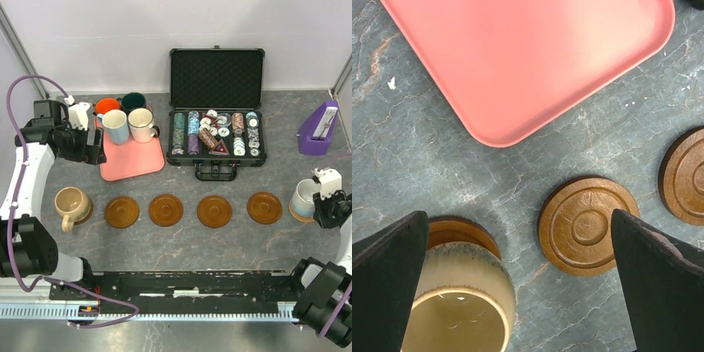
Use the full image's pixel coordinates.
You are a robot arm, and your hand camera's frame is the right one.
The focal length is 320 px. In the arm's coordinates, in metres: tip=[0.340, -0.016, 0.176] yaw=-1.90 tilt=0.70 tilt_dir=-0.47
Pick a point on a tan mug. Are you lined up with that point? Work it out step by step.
Tan mug: pixel (458, 309)
Where the gripper would land if lowered straight down: (500, 163)
Gap right in the picture: about -0.042 m
Gap up in the picture: about -0.118 m
Picture right, in the arm's axes = (cos(yaw), sin(yaw)) = (cos(-1.90), sin(-1.90)) = (-0.323, -0.946)
Picture up, in the arm's axes = (-sin(yaw), cos(yaw)) = (0.946, -0.323)
Move = gap right * picture right + gap up * picture up = -0.042 * (-0.323, -0.946) + (-0.118) * (0.946, -0.323) = (-0.098, 0.078) m
New position = tip + move = (0.340, -0.016) + (-0.098, 0.078) = (0.242, 0.062) m
Distance to move = sqrt((-0.098)^2 + 0.078^2) = 0.125 m
Lined up (within 0.02 m)? 0.125 >= 0.02, so no
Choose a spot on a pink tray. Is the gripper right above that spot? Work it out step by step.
Pink tray: pixel (529, 66)
Where the gripper would land if lowered straight down: (500, 163)
Gap right in the picture: about 0.029 m
Gap up in the picture: about 0.090 m
Picture right, in the arm's axes = (cos(yaw), sin(yaw)) = (cos(-1.90), sin(-1.90)) = (-0.323, -0.946)
Picture up, in the arm's axes = (-sin(yaw), cos(yaw)) = (0.946, -0.323)
Move = gap right * picture right + gap up * picture up = 0.029 * (-0.323, -0.946) + 0.090 * (0.946, -0.323) = (0.076, -0.057) m
New position = tip + move = (0.340, -0.016) + (0.076, -0.057) = (0.416, -0.073) m
Distance to move = sqrt(0.076^2 + (-0.057)^2) = 0.095 m
Lined up (within 0.02 m)? 0.095 >= 0.02, so no
